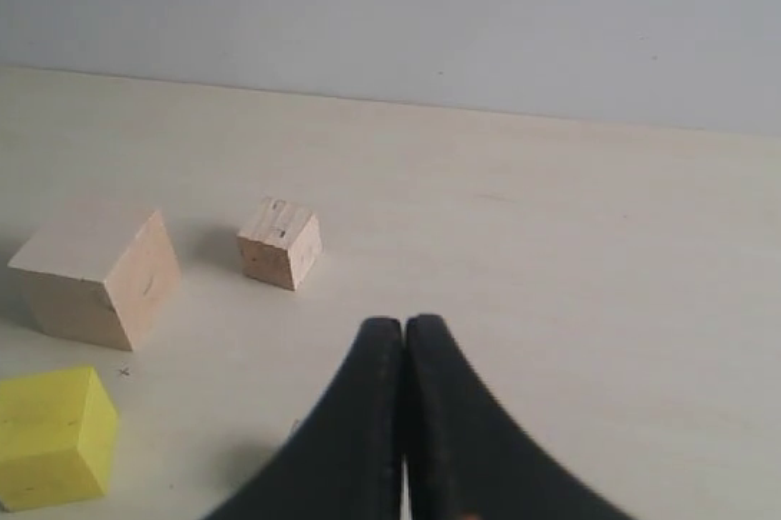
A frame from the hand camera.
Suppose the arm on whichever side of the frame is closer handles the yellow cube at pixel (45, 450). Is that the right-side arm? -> No
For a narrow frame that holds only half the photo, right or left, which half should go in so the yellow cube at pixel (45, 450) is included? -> Left
